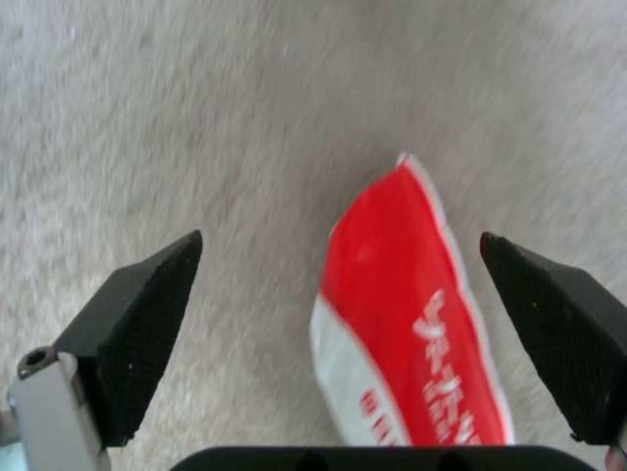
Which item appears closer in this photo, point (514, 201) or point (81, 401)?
point (81, 401)

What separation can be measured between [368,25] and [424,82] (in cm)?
5.1

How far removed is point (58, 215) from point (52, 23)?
0.10m

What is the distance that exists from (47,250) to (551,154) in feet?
1.15

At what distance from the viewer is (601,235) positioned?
231 millimetres

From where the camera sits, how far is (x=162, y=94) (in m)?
0.22

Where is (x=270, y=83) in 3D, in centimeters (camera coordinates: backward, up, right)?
(-22.3, 7.9, -3.2)

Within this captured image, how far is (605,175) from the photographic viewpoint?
0.770 ft

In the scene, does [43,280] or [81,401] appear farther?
[43,280]

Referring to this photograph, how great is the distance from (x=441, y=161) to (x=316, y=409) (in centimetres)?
15.3

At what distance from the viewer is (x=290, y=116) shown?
222 mm

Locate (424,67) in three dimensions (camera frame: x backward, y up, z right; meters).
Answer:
(-0.231, 0.091, 0.079)

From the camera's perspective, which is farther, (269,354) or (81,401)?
(269,354)

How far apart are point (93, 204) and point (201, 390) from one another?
11.5 centimetres

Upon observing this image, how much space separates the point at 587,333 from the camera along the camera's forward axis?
75mm

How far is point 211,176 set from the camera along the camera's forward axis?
0.21 metres

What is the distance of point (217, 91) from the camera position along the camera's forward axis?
22.0 centimetres

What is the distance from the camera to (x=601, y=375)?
0.236 feet

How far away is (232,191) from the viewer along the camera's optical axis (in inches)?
8.48

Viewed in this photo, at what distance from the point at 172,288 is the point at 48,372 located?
0.04 m

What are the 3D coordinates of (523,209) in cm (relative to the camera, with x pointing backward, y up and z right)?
(-22.9, 1.4, 14.8)
